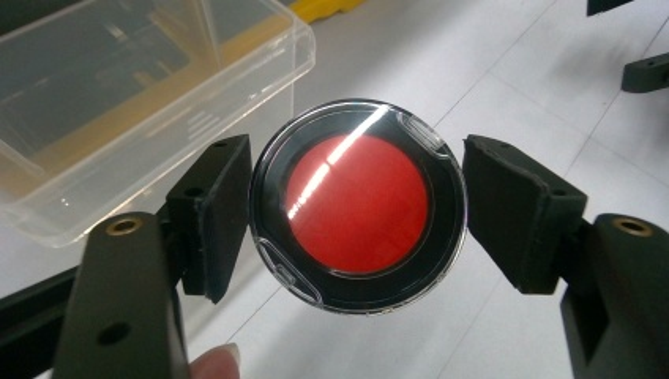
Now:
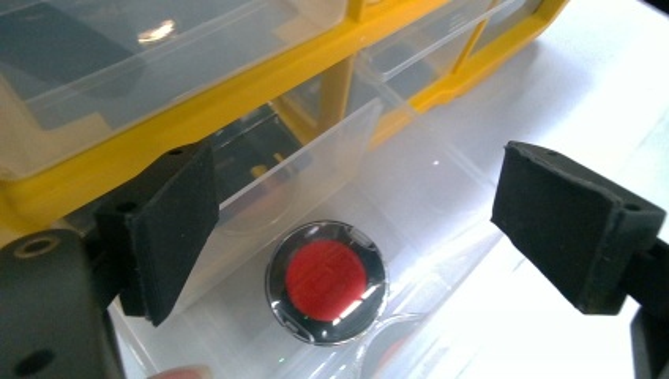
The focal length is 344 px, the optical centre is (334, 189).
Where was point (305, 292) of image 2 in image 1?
hidden
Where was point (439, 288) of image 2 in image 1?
hidden
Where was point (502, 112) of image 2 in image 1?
[387, 24]
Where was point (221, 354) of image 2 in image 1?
hidden
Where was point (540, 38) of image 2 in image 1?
out of view
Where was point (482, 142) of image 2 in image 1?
[365, 49]
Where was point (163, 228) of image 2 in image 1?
on the gripper
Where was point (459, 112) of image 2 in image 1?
[346, 25]
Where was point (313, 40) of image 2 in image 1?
out of view
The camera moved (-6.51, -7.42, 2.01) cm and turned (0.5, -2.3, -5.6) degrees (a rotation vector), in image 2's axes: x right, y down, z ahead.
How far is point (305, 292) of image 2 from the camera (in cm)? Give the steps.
In image 1: hidden, so can't triangulate
Depth: about 16.6 cm
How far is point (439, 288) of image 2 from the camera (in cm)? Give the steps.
In image 1: hidden, so can't triangulate
Depth: about 20.7 cm
